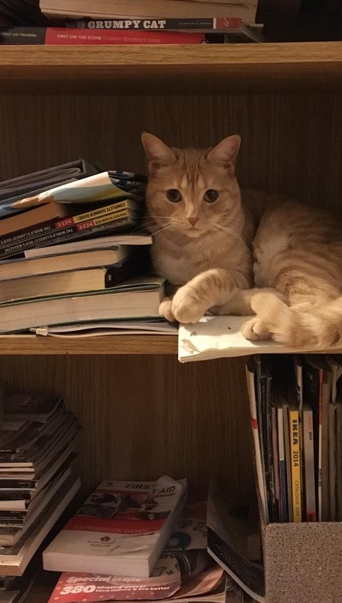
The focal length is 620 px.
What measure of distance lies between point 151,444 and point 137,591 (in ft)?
1.19

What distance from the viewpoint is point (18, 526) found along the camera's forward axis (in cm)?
104

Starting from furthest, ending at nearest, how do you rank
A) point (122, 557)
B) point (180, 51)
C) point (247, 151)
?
point (247, 151), point (122, 557), point (180, 51)

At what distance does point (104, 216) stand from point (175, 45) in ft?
0.86

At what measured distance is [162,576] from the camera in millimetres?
1014

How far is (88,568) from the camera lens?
104 cm

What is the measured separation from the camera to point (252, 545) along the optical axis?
3.66ft

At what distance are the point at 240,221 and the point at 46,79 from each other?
1.39 feet

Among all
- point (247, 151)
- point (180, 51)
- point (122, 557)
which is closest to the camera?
point (180, 51)

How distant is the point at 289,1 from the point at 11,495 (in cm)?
94

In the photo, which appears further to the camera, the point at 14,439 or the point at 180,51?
the point at 14,439

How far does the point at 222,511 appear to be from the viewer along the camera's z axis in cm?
118

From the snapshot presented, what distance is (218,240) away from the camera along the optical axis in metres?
1.13

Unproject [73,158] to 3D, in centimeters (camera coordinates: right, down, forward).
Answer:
(-19, -29, 124)

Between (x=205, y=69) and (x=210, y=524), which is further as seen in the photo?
(x=210, y=524)

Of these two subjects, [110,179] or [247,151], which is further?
[247,151]

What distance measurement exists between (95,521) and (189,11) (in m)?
0.88

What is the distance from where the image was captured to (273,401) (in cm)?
96

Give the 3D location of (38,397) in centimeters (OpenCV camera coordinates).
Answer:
(-27, 19, 128)

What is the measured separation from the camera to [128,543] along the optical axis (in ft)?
3.49

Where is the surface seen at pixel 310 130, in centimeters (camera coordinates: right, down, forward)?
(27, -33, 120)

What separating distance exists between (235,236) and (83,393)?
0.47m

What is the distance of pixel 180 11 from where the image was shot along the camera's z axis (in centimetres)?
92
